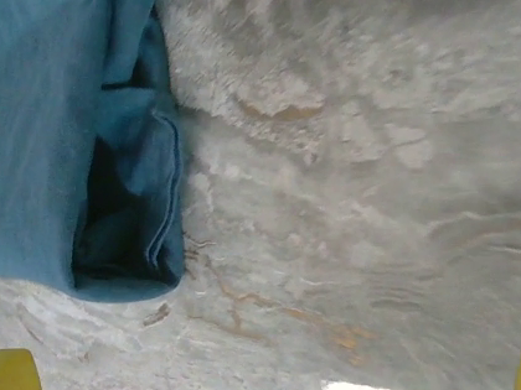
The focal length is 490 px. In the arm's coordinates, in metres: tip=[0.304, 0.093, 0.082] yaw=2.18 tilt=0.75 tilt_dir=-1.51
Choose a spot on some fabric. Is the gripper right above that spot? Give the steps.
Fabric: pixel (21, 40)
Spot straight below the gripper: (418, 286)
Error right in the picture: about -0.170 m
Error up in the picture: about 0.093 m
Picture right, in the arm's axes = (cos(yaw), sin(yaw)) = (cos(2.18), sin(2.18)) = (-0.572, 0.820)
Picture up, in the arm's axes = (-sin(yaw), cos(yaw)) = (-0.820, -0.572)
Move = error right * picture right + error up * picture up = -0.170 * (-0.572, 0.820) + 0.093 * (-0.820, -0.572) = (0.021, -0.193) m
New position = tip + move = (0.304, 0.093) + (0.021, -0.193) = (0.325, -0.100) m
Distance to move = sqrt(0.021^2 + (-0.193)^2) = 0.194 m
Lined up (within 0.02 m)? 0.194 >= 0.02, so no
